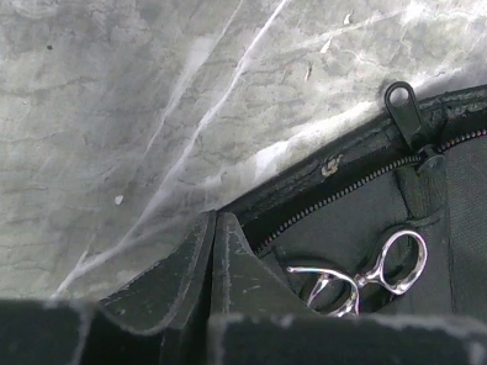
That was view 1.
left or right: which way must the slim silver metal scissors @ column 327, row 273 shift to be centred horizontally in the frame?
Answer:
left
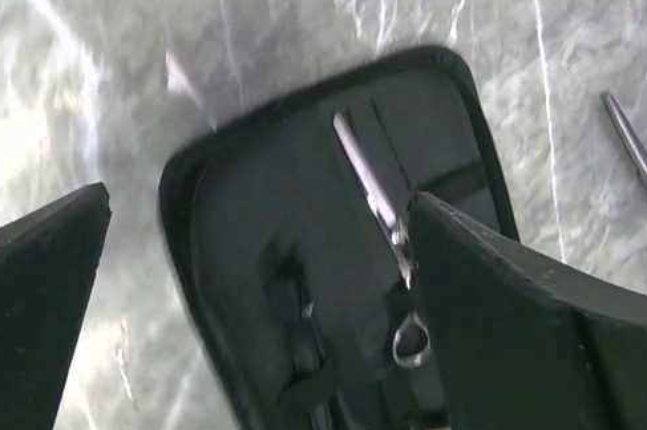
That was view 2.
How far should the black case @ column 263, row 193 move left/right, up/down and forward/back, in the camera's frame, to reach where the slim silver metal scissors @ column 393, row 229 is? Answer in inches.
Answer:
right 2.8 in, down 0.9 in, forward 0.9 in
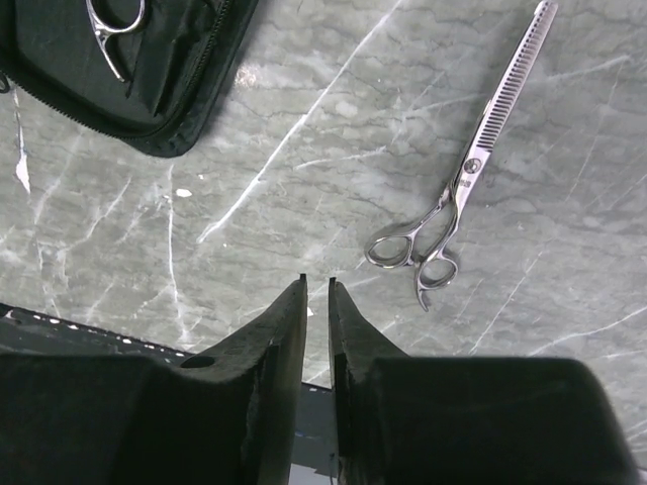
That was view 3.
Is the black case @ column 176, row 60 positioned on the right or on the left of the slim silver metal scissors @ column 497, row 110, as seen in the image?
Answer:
left
